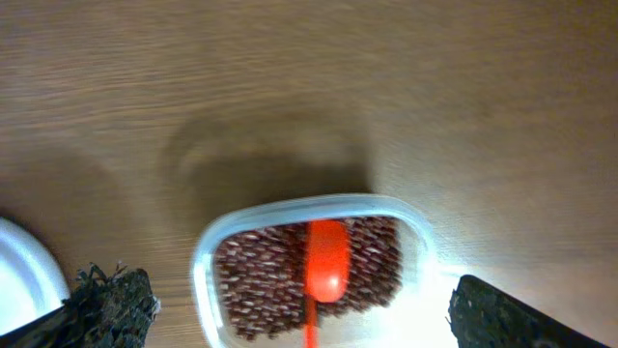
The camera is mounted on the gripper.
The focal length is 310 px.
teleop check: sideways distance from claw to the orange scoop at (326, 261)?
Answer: right: 13 millimeters
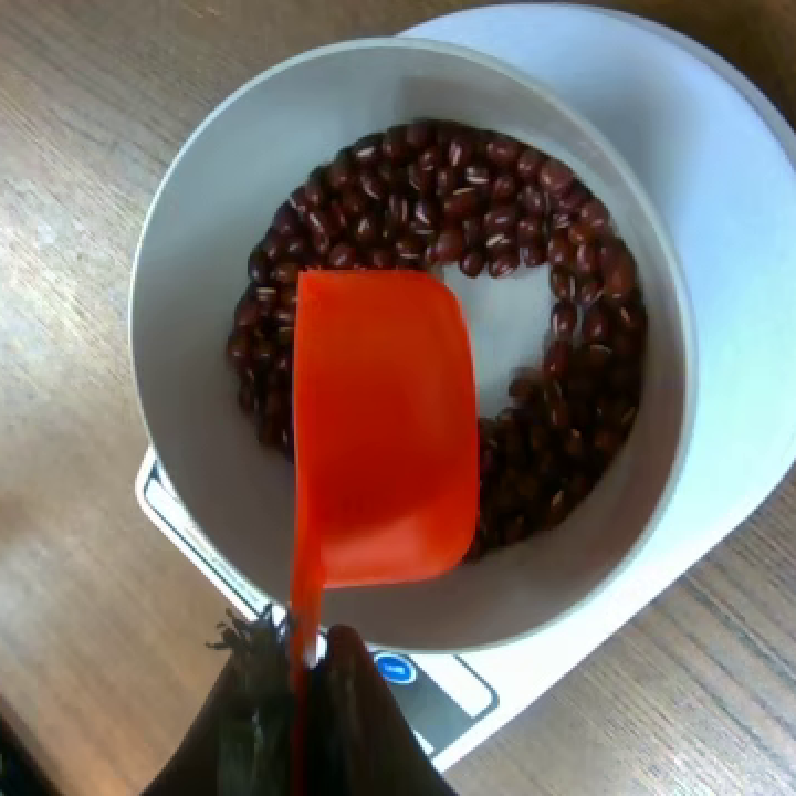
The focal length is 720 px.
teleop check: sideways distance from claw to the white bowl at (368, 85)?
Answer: right: 10 millimeters
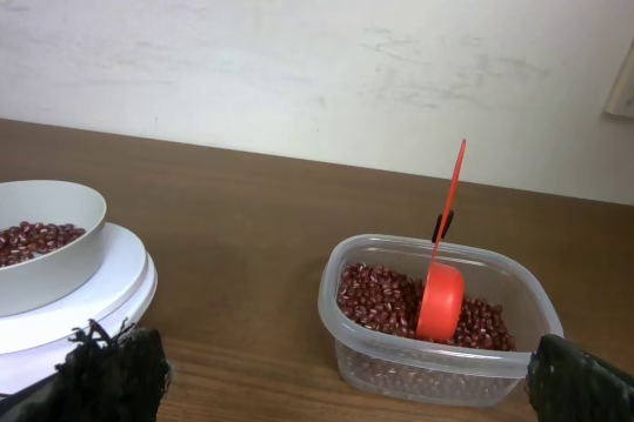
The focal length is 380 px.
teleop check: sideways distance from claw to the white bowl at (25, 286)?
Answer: left: 201 millimeters
